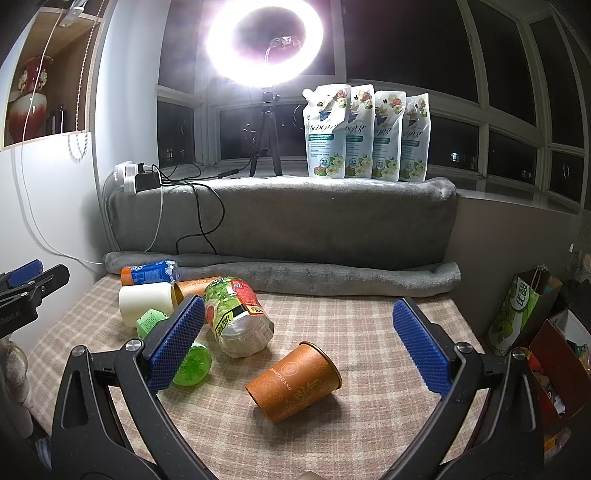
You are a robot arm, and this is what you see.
Depth estimate for the point at (480, 320), please. Answer in cm. Answer: ~45.1 centimeters
distance camera the point at (374, 154)
Answer in cm. Answer: ~47.8 centimeters
How much distance separates the camera from the point at (365, 396), in cm? Answer: ~21.0 centimeters
Does the gap between the lens and the point at (436, 169) exceed 200 centimeters? Answer: No
Camera distance of the point at (417, 247), in cm? Answer: ~40.7 centimeters
How far does the camera sit from the point at (382, 280), in cm? Answer: ~37.4 centimeters
